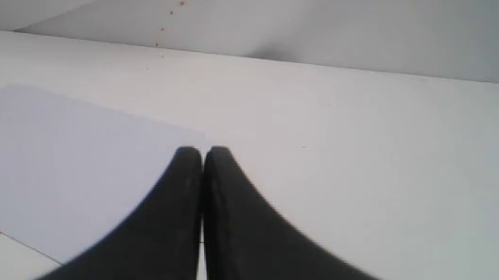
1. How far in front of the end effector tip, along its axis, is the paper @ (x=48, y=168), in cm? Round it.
I'd say 30 centimeters.
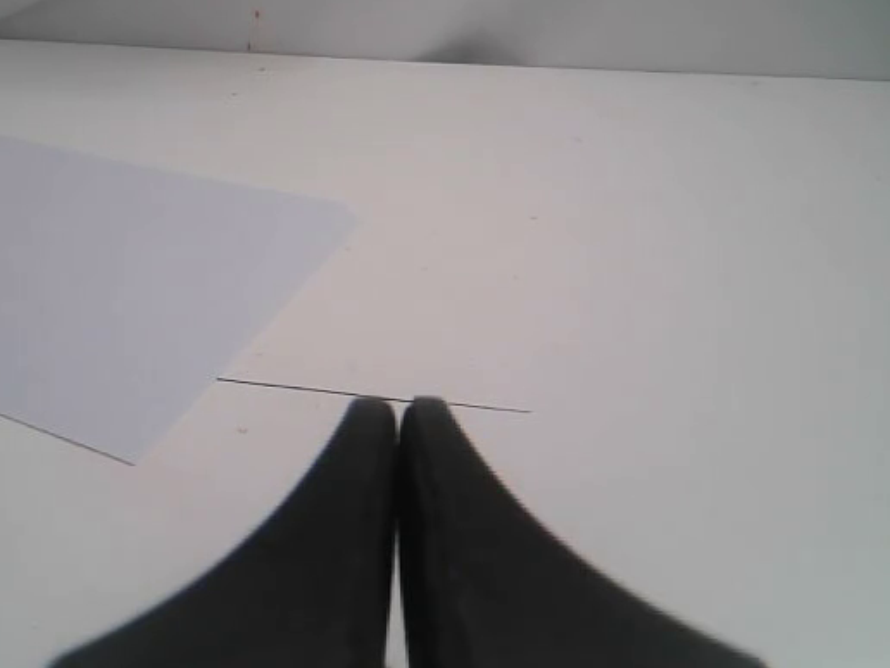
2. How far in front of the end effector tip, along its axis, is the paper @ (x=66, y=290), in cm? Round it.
I'd say 31 centimeters.
